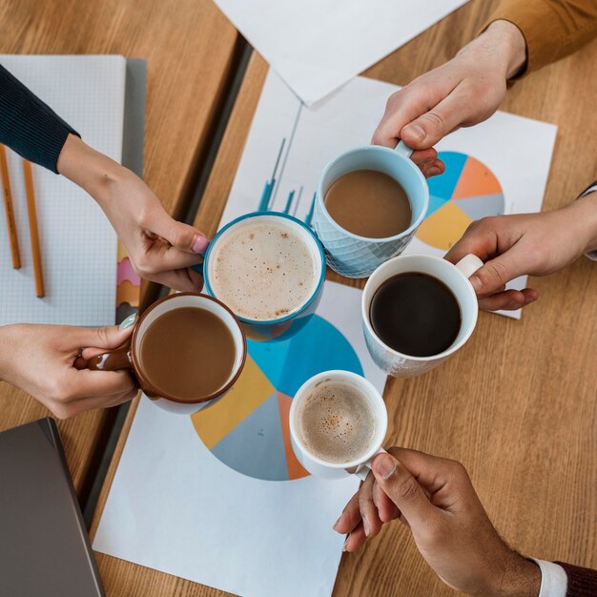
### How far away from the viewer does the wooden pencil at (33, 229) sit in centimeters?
Roughly 74.2 centimeters.

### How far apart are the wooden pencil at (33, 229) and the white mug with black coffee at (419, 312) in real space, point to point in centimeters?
Roughly 34.2 centimeters.

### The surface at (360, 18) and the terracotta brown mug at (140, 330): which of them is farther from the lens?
The surface at (360, 18) is further.

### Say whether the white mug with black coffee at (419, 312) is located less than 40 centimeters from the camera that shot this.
no

